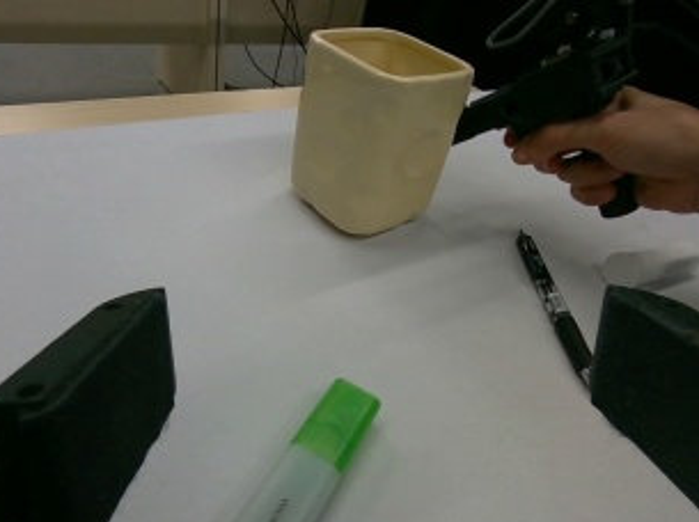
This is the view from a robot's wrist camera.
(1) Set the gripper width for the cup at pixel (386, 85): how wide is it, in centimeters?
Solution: Somewhere near 9.6 cm.
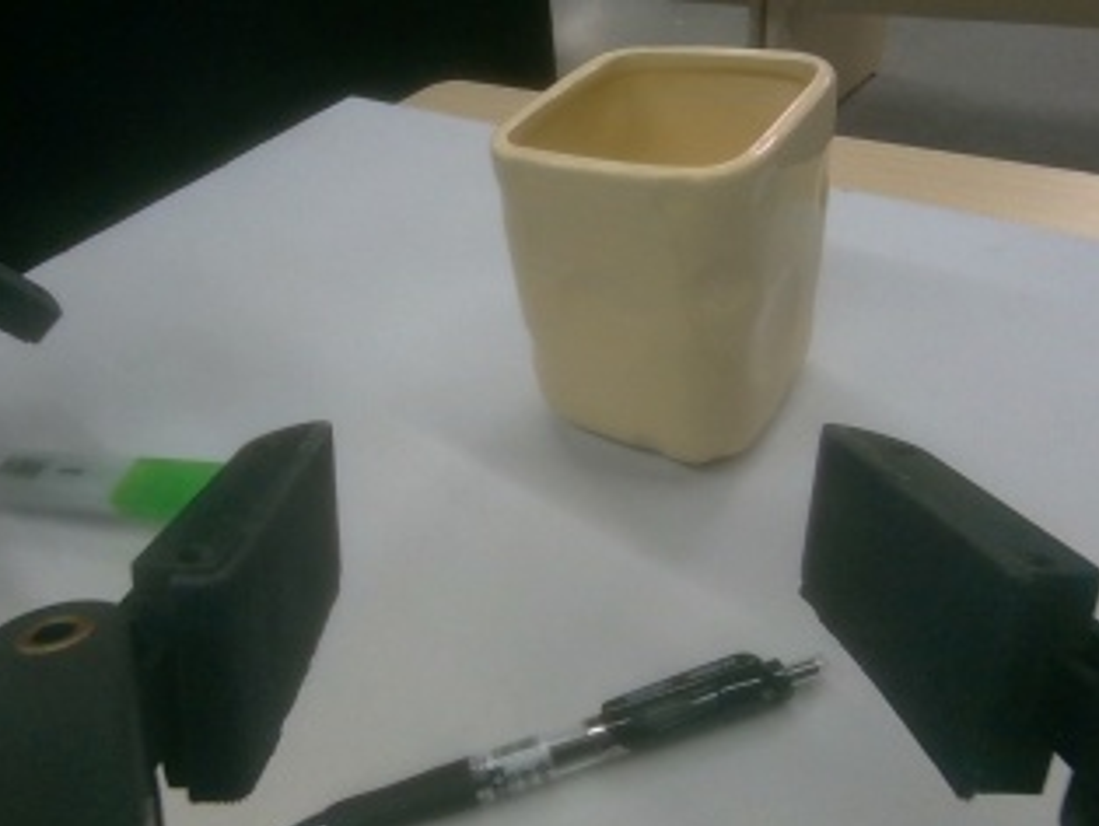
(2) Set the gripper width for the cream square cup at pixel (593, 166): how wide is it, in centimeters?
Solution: Somewhere near 9.9 cm.
